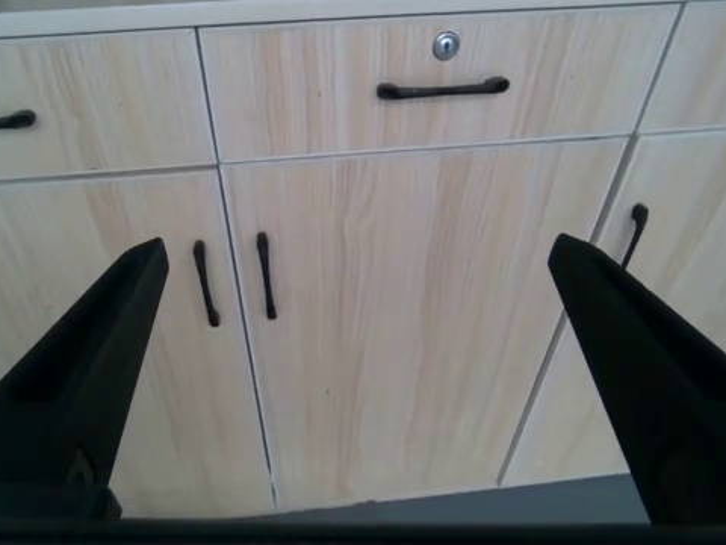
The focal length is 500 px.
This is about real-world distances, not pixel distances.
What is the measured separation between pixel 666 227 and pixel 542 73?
0.31 m

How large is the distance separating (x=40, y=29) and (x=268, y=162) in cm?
22.8

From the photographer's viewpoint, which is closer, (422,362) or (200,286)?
(200,286)

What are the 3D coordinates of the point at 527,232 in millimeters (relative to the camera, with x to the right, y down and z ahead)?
(206, -51, 649)

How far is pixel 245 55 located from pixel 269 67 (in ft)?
0.08

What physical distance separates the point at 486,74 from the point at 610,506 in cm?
95.9

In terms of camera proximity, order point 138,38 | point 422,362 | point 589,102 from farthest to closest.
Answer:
point 422,362 → point 589,102 → point 138,38

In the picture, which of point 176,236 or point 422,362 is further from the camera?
point 422,362

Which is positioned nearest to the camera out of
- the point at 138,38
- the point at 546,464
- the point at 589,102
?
the point at 138,38

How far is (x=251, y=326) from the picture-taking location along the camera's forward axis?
669 mm

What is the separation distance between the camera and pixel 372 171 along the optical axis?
55.0cm

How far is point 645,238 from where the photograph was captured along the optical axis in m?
0.69

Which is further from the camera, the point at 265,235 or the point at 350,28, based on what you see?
the point at 265,235

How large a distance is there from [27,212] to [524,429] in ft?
2.81

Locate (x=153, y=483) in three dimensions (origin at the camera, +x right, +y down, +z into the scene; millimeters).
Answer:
(-394, 397, 905)

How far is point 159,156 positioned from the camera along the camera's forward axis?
0.49 meters

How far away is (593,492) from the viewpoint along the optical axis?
107.5cm

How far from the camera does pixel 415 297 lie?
68.8 cm

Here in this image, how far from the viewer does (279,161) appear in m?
0.52

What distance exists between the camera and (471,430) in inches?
36.33

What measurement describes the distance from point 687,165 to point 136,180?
0.63 metres

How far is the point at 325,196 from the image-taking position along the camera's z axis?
56.0 cm

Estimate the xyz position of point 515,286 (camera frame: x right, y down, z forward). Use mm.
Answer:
(209, 20, 707)
